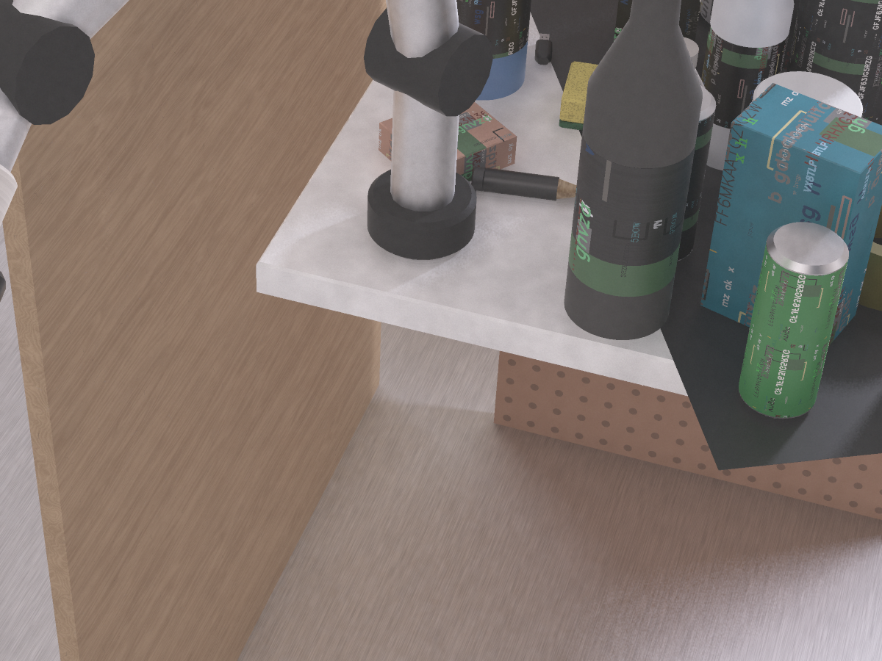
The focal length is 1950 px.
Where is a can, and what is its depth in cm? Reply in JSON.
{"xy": [792, 319], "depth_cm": 126.1}
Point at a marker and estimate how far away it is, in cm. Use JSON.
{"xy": [521, 183], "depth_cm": 148.9}
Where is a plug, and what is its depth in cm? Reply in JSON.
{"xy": [543, 50], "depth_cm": 163.7}
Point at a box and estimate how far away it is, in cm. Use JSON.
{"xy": [791, 183], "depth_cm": 130.3}
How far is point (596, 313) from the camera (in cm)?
136.9
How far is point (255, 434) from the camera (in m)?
2.17
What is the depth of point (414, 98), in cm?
135.9
